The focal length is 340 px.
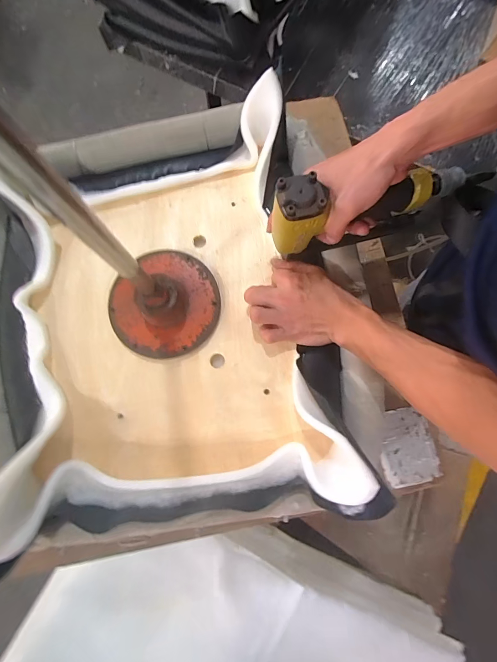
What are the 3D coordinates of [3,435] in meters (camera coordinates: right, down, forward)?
(-0.314, 0.135, 0.428)

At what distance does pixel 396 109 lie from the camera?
895 mm

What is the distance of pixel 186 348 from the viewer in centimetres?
43.3

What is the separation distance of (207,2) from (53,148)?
53.5cm

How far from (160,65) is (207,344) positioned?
967 mm

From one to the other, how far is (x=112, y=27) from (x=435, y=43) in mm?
900

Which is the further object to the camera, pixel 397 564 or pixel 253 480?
pixel 397 564

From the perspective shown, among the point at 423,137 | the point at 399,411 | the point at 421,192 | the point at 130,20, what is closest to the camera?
the point at 423,137

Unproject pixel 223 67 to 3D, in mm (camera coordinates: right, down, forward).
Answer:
(-72, -736, 914)

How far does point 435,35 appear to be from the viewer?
923mm

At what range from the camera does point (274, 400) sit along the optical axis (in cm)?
43.5

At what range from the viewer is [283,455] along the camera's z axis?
0.402m

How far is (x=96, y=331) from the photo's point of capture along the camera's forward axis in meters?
0.439

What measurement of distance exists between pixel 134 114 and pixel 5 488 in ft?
6.411

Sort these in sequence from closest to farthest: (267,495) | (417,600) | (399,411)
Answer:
(267,495) < (399,411) < (417,600)

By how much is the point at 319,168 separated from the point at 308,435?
0.316 meters

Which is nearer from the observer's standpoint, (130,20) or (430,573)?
(130,20)

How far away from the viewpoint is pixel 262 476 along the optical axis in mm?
398

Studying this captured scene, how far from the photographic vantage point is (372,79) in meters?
0.908

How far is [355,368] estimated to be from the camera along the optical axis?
1.382 ft

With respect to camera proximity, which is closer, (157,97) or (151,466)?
(151,466)

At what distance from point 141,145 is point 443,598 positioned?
1.537 meters

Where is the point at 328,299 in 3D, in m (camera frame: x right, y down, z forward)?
(0.092, -0.036, 0.394)
